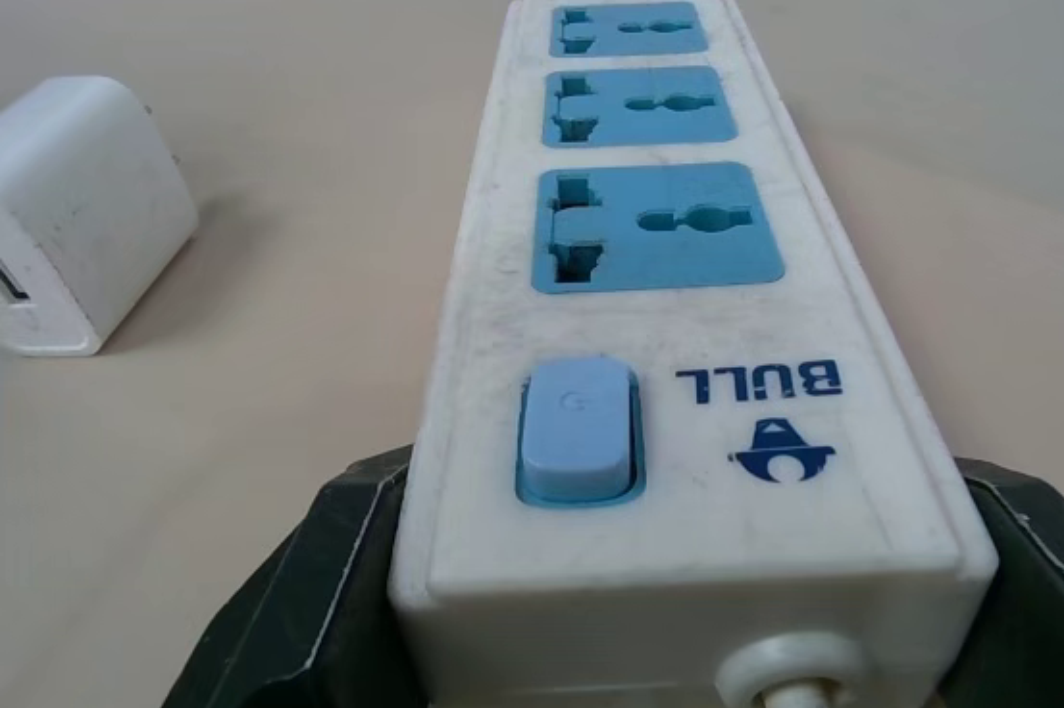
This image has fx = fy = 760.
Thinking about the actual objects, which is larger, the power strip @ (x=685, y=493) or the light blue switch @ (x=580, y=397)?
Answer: power strip
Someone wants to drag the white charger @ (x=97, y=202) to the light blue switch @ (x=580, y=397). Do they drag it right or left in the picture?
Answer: right
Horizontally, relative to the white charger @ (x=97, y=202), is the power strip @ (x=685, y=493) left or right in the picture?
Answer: right
